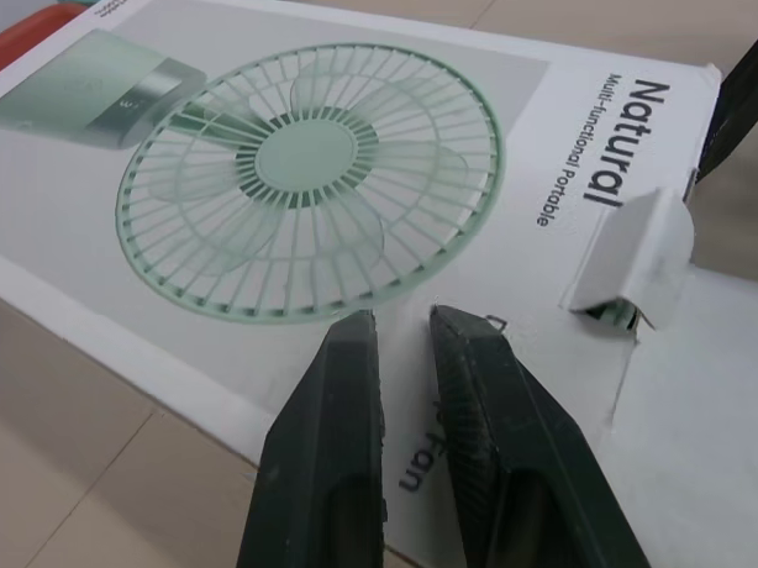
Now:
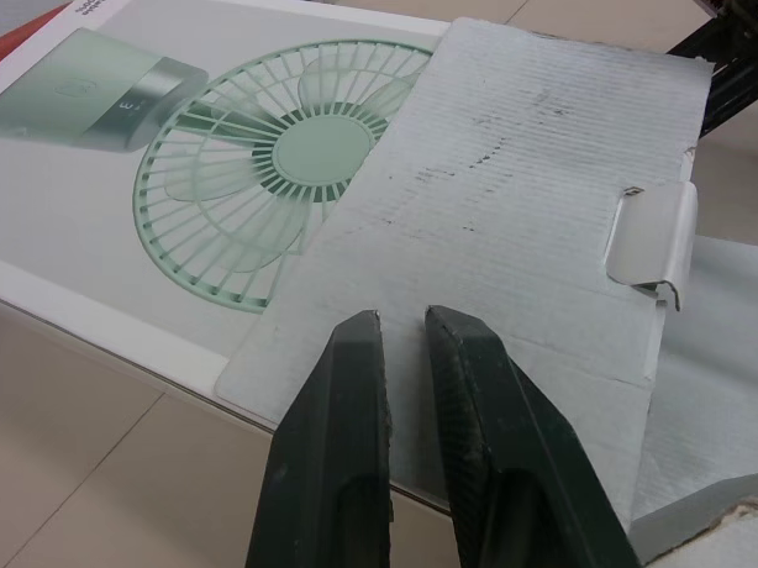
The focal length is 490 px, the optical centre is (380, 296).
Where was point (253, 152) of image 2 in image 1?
[237, 155]
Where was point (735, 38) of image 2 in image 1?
moved
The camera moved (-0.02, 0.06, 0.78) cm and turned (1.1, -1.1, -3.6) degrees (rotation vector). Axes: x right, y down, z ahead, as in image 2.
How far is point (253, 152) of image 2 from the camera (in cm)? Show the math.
Same point in image 1: (237, 155)
Lens distortion: small
Without the rotation = (237, 155) rotated by (-1.1, 1.1, 3.6) degrees = (257, 158)
Parallax in y = 158 − 152 = 6 px, too small to triangulate
Estimated depth ≈ 13.7 cm
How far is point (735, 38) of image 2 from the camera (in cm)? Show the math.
Same point in image 1: it moved, so can't triangulate
Estimated depth ≈ 13.6 cm
